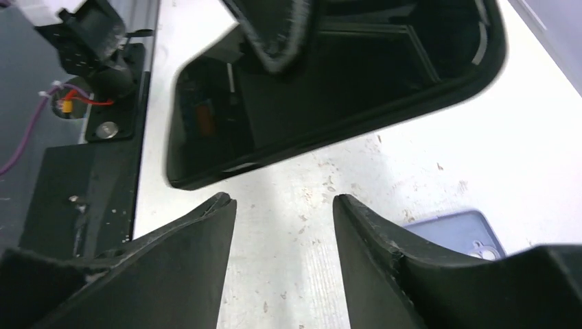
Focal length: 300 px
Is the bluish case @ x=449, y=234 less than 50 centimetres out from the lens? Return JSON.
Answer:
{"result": true}
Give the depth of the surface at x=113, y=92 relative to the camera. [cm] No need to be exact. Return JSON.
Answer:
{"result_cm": 45}
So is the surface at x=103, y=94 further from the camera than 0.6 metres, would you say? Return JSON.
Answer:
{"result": false}
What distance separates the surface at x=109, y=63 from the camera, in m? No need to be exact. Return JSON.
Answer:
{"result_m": 0.41}
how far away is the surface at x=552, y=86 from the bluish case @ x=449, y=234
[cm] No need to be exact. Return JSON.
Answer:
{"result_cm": 35}
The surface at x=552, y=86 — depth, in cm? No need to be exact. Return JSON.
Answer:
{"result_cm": 49}
